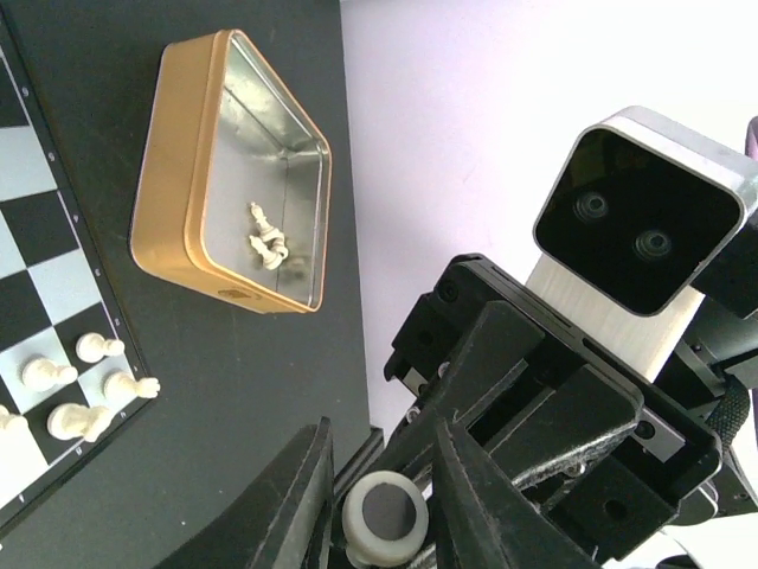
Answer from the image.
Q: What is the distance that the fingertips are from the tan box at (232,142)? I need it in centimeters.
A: 38.0
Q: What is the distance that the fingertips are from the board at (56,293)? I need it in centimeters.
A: 22.3
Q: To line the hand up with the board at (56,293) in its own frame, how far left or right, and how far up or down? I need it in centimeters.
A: 17.1 left, 3.4 down
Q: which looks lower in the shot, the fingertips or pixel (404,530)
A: pixel (404,530)
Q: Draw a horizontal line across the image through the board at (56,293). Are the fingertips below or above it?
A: below
